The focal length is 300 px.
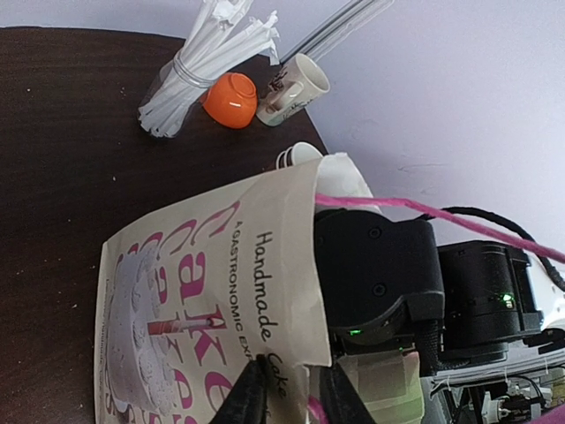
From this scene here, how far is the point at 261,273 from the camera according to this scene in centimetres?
10.3

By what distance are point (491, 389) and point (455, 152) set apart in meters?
1.173

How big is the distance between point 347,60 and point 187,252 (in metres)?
0.718

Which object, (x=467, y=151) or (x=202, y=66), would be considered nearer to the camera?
(x=202, y=66)

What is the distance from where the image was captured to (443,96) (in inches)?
22.52

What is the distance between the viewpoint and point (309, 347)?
3.37 inches

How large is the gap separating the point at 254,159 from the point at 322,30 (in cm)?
44.5

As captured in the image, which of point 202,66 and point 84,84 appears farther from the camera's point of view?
point 84,84

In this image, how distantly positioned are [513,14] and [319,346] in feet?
2.496

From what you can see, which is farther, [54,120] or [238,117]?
[238,117]

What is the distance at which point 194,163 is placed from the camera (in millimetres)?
417

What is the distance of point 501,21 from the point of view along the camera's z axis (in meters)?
0.437

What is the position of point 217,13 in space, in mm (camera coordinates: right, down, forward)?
(-67, -189, 221)

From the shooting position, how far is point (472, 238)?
0.592m

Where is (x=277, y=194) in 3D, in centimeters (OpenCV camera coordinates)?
(-0.5, -1.0, 11.5)

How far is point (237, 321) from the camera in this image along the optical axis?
0.107 meters

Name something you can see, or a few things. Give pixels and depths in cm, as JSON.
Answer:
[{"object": "orange bowl", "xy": [231, 99], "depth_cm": 46.4}, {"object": "cream mug", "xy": [291, 87], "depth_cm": 46.0}]

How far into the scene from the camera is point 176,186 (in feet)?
1.254
